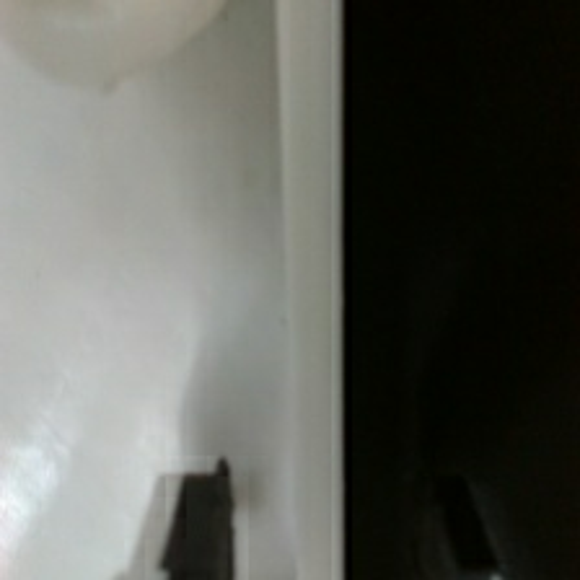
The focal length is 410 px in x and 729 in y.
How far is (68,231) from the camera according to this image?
81 millimetres

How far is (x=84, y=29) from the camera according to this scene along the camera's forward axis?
0.237 ft

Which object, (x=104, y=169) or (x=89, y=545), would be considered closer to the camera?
(x=104, y=169)

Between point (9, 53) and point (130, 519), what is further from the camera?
point (130, 519)

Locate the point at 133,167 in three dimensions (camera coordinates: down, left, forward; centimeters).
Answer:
(-1.3, 3.0, 7.8)

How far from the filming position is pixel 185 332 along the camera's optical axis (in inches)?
3.36

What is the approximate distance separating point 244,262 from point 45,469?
5.5 cm

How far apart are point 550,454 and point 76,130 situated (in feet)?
0.346

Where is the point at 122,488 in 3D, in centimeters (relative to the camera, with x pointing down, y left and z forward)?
(2.6, 4.0, 9.5)

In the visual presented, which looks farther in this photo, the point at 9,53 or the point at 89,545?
the point at 89,545

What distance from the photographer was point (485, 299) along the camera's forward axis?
0.084 meters

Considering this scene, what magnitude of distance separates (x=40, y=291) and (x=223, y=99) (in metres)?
0.045

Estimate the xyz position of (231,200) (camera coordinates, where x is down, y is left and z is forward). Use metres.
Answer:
(-0.009, 0.012, 0.079)

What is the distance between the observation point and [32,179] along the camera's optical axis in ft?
0.256

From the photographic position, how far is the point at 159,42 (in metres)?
0.072

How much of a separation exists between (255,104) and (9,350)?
0.060 metres

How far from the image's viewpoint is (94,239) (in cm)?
8.1

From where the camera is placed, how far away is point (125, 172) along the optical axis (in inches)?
3.07

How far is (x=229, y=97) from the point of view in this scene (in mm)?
74

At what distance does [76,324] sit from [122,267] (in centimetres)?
1.3
